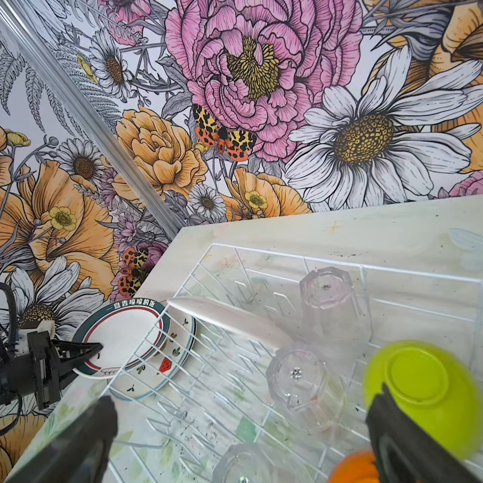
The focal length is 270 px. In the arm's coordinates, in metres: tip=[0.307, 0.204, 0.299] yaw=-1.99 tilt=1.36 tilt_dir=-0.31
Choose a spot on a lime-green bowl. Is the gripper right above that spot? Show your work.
Lime-green bowl: at (432, 384)
Where the gripper would land: below the picture
Error right in the picture ~ 0.092 m
Error up in the picture ~ 0.076 m
Picture right, in the arm's axes = (cos(yaw), sin(yaw)) = (cos(-1.99), sin(-1.99)) = (-0.407, -0.913)
Picture up, in the arm's axes = (-sin(yaw), cos(yaw)) = (0.913, -0.407)
Move = error right * picture right + error up * picture up = 0.092 * (-0.407, -0.913) + 0.076 * (0.913, -0.407) = (0.032, -0.115) m
New position = tip + move = (0.307, 0.204) + (0.032, -0.115) = (0.339, 0.089) m
Length of the move = sqrt(0.032**2 + (-0.115)**2) = 0.119 m
Lined up (within 0.02 m)? 0.119 >= 0.02, so no
